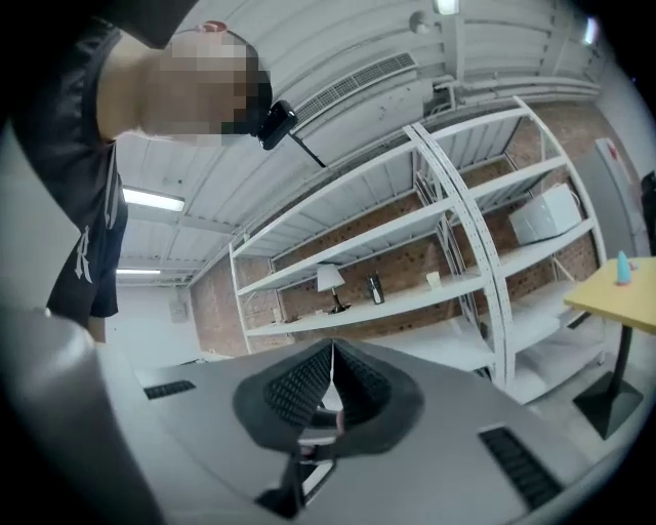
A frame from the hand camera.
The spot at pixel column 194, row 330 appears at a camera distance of 387 cm.
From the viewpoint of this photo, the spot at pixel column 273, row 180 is 198 cm away.
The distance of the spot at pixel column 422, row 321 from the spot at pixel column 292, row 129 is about 211 cm.
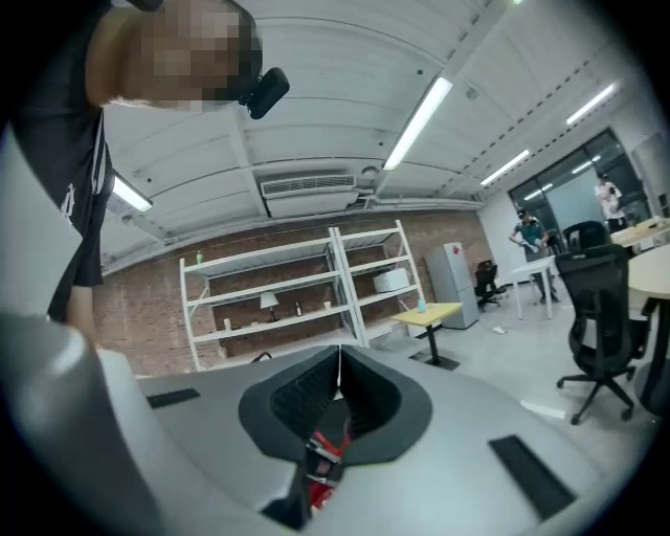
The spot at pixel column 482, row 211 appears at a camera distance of 378 cm.
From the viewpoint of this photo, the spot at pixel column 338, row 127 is 142 cm away.
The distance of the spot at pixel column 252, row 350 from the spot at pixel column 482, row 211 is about 675 cm.
